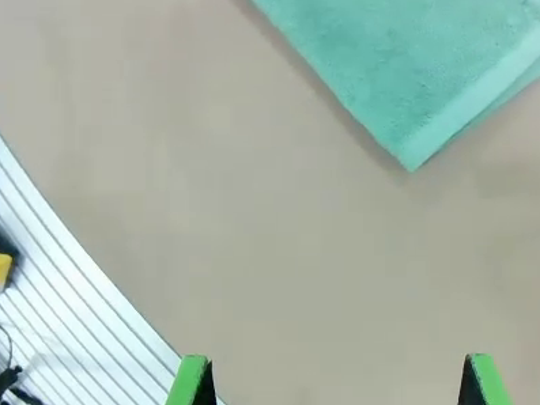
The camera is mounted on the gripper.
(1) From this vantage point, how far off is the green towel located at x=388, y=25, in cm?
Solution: 32.5cm
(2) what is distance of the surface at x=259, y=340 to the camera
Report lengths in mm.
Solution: 402mm
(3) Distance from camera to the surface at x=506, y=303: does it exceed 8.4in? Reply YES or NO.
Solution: YES
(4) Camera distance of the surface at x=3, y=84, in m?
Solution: 0.420m
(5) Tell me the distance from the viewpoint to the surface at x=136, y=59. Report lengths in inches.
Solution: 15.0in
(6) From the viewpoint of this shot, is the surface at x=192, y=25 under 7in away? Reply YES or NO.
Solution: NO
